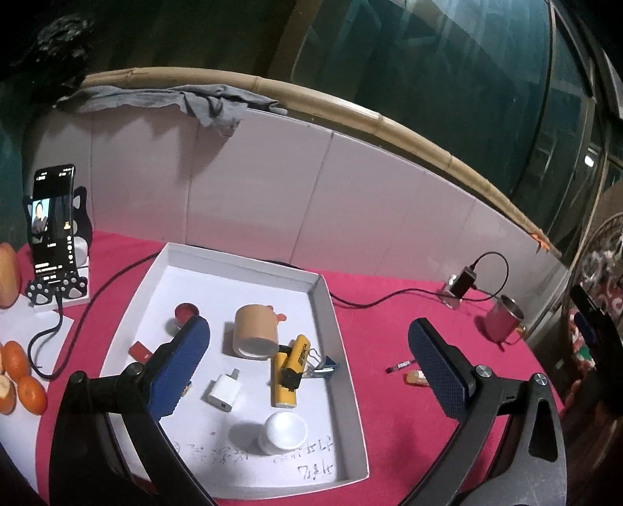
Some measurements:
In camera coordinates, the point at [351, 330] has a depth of 356 mm.
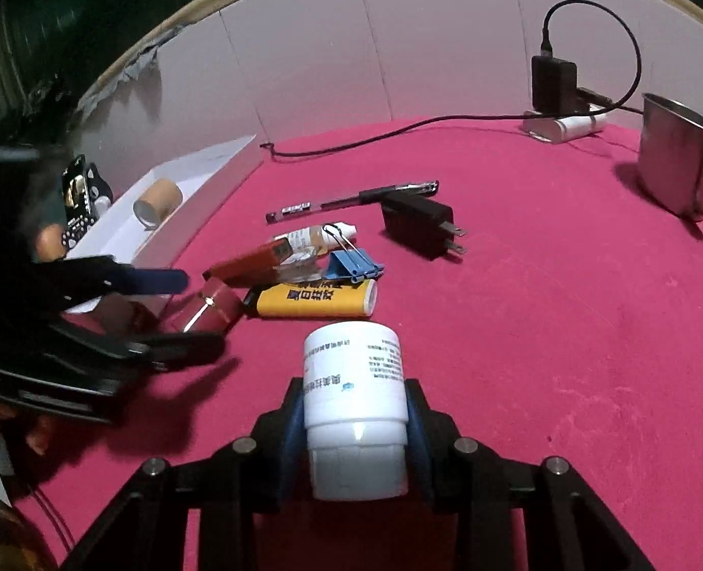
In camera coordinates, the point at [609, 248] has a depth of 150 mm.
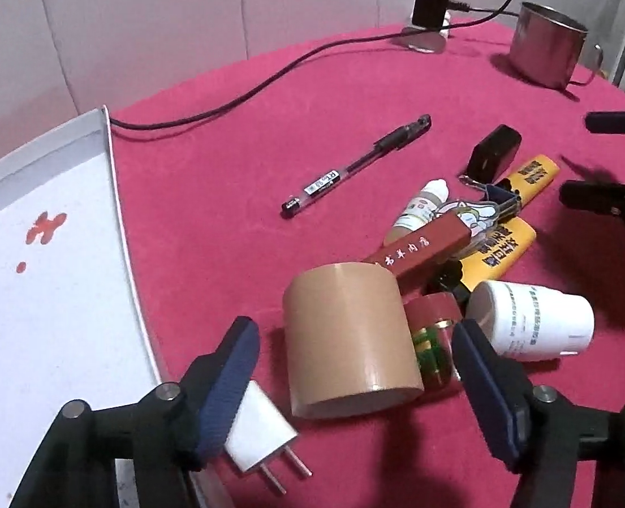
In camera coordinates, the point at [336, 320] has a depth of 112 mm.
